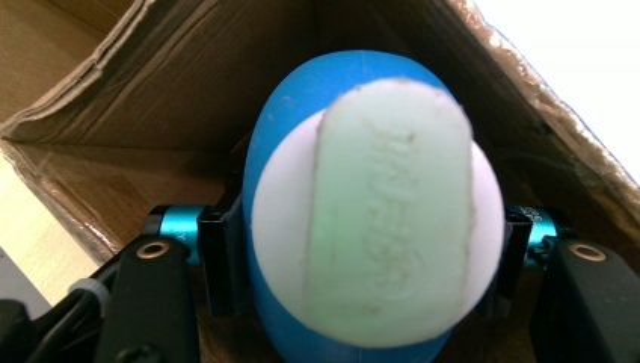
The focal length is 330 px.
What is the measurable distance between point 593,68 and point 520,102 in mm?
214

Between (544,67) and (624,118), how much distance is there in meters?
0.063

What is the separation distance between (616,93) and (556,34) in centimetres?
5.7

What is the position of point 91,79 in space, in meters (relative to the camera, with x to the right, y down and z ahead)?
(-0.056, -0.025, 0.079)

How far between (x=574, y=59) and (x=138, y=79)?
26.4 centimetres

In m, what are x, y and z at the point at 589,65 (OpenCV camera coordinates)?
(0.182, -0.078, 0.220)

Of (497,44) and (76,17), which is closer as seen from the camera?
(497,44)

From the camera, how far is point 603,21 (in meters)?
0.218

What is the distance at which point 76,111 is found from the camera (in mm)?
85

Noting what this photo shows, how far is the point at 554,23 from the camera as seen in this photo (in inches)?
8.68

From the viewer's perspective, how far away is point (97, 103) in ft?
0.290

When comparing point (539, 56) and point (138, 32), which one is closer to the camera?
point (138, 32)

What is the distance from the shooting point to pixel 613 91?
0.720 ft

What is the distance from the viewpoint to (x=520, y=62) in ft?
0.215

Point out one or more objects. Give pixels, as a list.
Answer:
- bottle (373, 227)

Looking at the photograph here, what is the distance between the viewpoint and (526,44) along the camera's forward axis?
0.222 m

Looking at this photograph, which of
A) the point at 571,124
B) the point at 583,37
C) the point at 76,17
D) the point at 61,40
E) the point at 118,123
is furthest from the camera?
the point at 583,37

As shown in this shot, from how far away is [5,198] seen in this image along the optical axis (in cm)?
26.5
